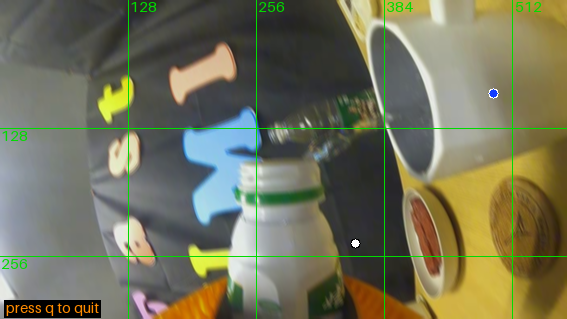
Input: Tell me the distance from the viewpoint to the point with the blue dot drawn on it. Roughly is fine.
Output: ~6 centimetres.
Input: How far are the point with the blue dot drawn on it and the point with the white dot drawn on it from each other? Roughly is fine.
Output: ~67 centimetres.
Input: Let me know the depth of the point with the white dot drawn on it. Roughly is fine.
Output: ~65 centimetres.
